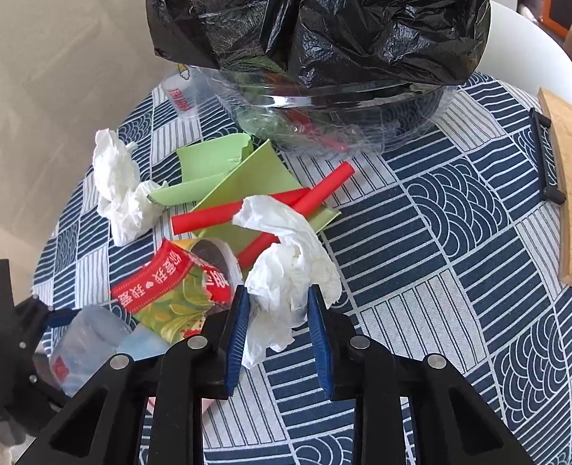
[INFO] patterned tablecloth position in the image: (x=466, y=243)
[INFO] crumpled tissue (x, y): (x=290, y=282)
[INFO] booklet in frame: Nope
